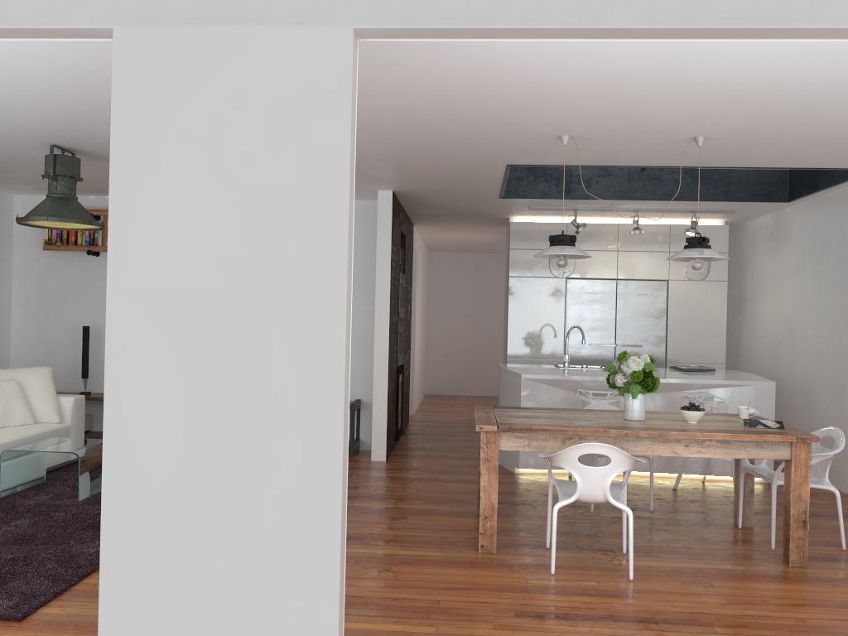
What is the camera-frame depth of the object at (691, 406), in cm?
449.2
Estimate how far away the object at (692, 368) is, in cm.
690.0
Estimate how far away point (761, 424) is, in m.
4.442
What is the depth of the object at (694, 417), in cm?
449.2
